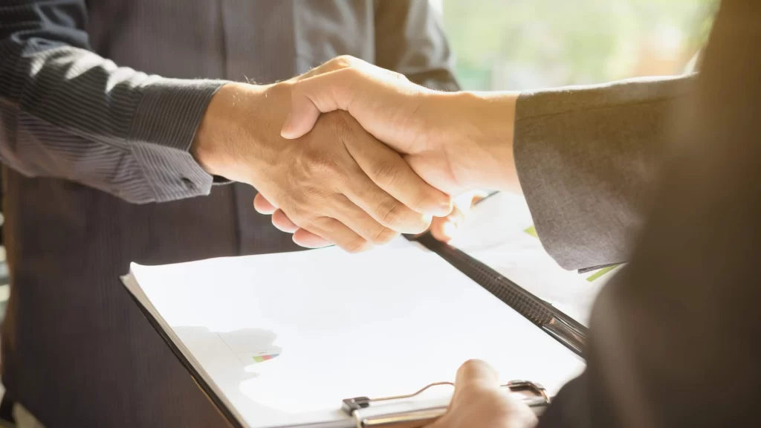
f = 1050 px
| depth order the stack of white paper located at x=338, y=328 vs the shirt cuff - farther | shirt cuff |
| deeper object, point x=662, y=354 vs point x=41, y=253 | point x=41, y=253 |
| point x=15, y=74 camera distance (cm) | 81.2 |
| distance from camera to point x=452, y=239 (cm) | 82.2 |
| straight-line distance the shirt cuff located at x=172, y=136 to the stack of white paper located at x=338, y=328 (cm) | 22.0 |
